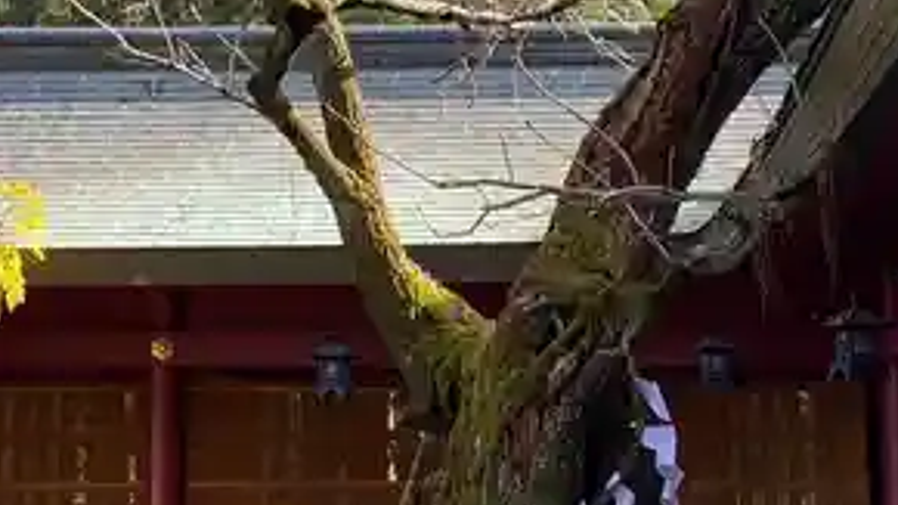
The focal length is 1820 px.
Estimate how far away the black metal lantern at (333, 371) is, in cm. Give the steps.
Endpoints: (333, 342), (333, 401)
Real size ≈ 35.0 cm
Size in the image = 401 - 342 = 59 px
Depth = focal length × real size / size in the image = 1820 × 35.0 / 59 = 1079.7 cm
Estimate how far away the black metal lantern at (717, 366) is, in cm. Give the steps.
Endpoints: (717, 338), (717, 389)
Real size ≈ 30.0 cm
Size in the image = 389 - 338 = 51 px
Depth = focal length × real size / size in the image = 1820 × 30.0 / 51 = 1070.6 cm
